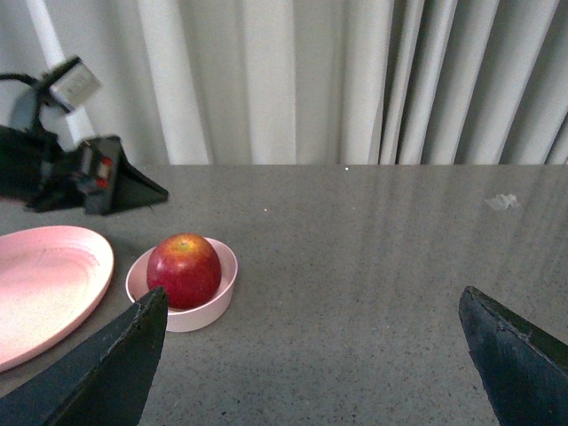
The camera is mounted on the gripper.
Input: Test: the apple width greater than 50mm? (Y/N)
Output: Y
